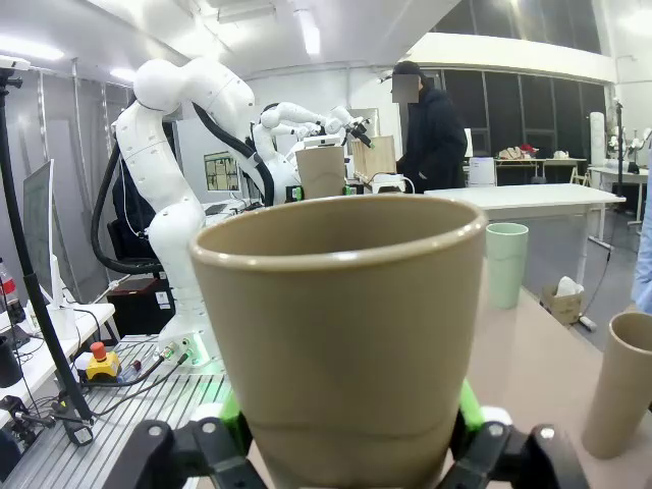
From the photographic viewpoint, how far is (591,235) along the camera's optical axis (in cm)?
355.6

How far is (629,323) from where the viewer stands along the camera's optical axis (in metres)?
0.296

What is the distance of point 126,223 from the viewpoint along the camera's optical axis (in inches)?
101.15

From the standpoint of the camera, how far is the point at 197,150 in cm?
527.9

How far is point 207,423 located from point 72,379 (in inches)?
22.99

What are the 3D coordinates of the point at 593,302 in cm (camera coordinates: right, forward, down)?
(204.9, 223.3, 34.0)

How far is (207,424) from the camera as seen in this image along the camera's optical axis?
0.090 m

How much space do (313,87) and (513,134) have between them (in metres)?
3.591

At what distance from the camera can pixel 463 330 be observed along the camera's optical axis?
0.244 feet

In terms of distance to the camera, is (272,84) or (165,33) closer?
(165,33)

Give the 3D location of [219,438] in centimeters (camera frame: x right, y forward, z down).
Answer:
(-2.8, 8.5, 4.8)

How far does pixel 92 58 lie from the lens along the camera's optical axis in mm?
3075

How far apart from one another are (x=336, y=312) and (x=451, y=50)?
20.826ft

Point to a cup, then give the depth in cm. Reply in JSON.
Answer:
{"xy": [341, 327], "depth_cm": 6.3}

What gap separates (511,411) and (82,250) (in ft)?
14.442

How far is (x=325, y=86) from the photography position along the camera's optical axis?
5.229 meters

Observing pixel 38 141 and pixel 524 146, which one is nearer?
pixel 38 141

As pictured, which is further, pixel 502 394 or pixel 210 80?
pixel 210 80
